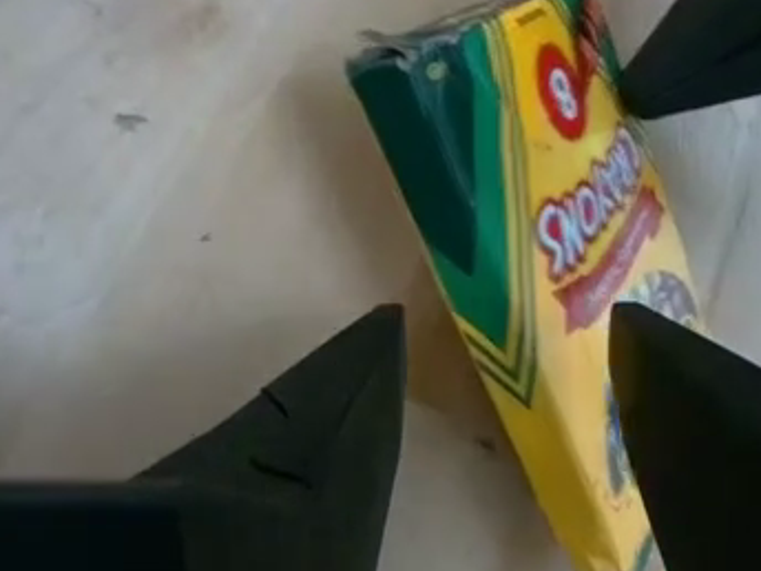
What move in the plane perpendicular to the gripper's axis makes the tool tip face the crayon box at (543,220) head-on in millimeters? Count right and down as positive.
[6, -12]
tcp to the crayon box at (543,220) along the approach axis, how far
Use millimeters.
15
